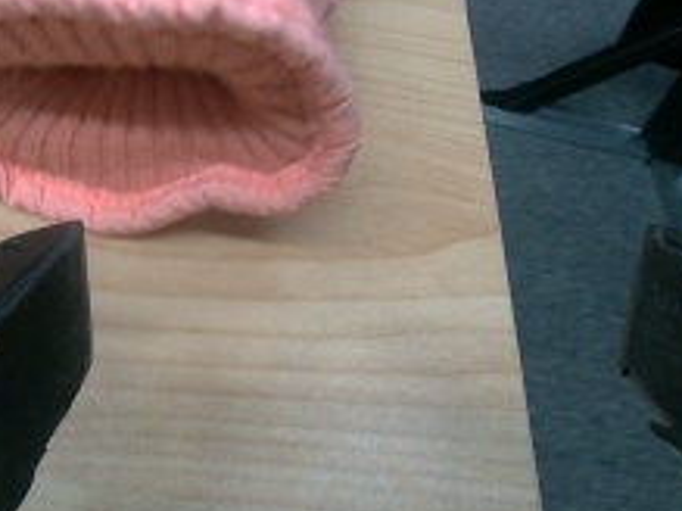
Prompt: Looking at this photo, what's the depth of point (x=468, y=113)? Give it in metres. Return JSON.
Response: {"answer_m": 0.205}

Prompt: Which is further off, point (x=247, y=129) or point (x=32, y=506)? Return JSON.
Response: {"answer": "point (x=247, y=129)"}

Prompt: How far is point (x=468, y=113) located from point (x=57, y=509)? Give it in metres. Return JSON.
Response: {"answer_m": 0.154}

